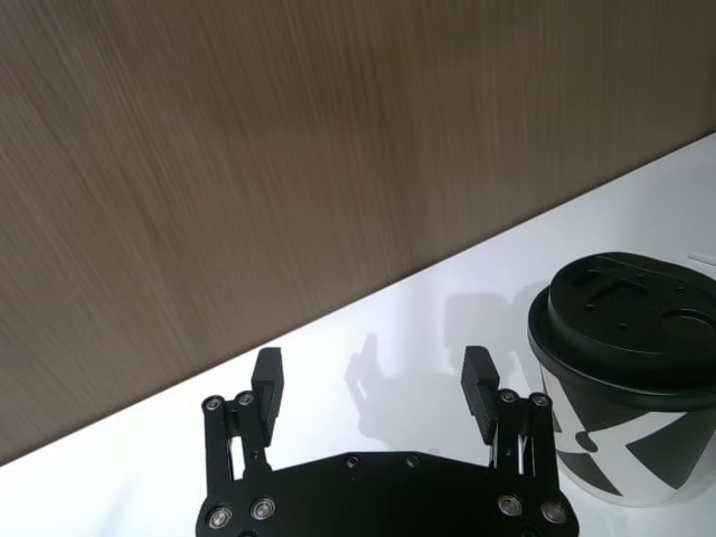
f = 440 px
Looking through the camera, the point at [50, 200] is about 28.5cm away.
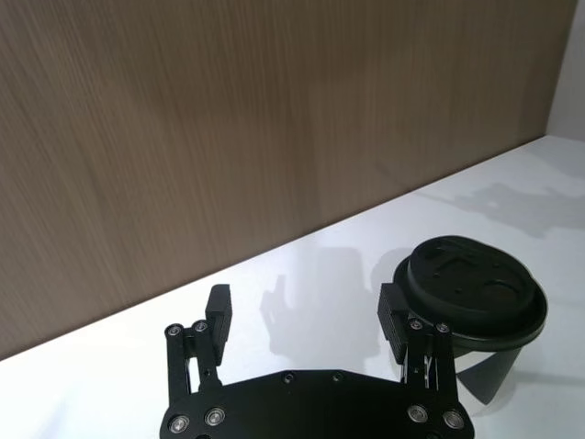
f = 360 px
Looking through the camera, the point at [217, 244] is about 38.7cm away.
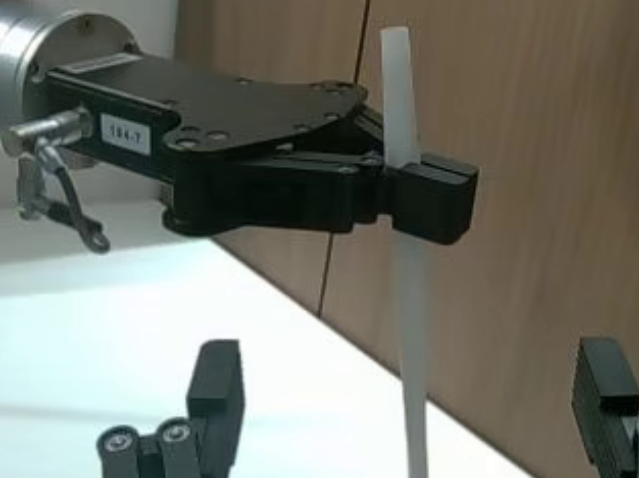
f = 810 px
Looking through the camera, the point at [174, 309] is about 73.0cm away.
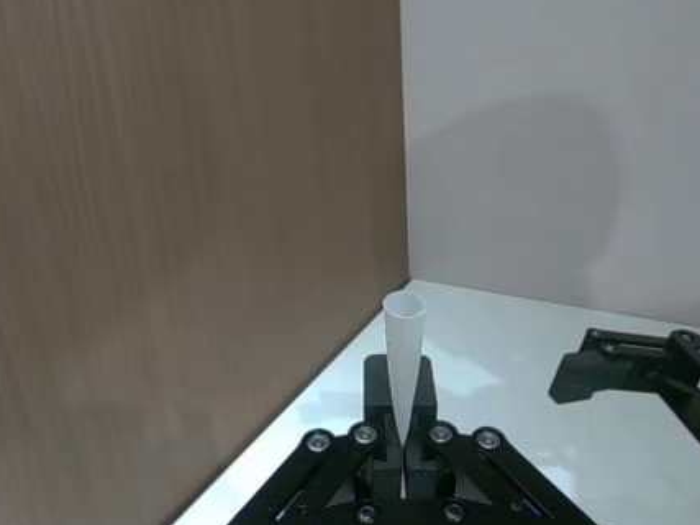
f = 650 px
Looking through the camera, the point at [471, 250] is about 83.0cm away.
